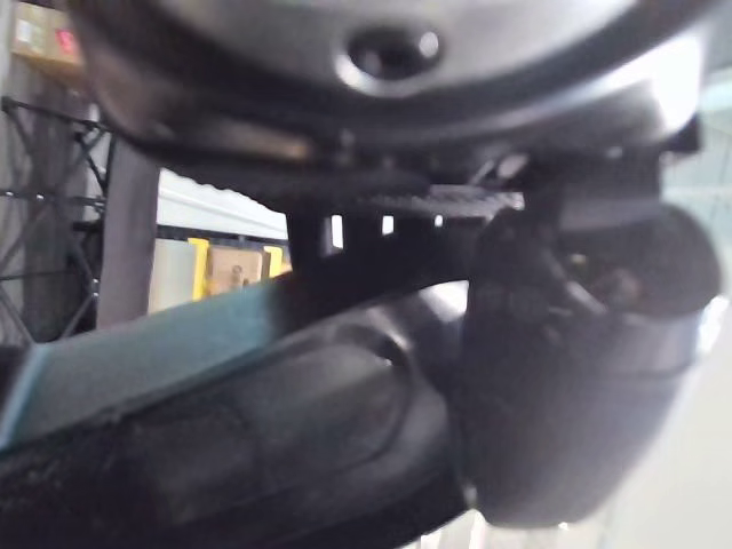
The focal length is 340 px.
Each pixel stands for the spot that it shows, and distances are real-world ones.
A straight line from the spot at pixel 219,499 to the spot at pixel 135,343 would be 0.045 m long.
Along the camera's viewing axis, the spot at pixel 135,343 is 0.090 m out.
The distance from the camera to the spot at pixel 219,499 minus the distance to the spot at pixel 494,105 comes out to 0.040 m.
From where the picture was taken, the spot at pixel 261,102 is about 0.047 m away.
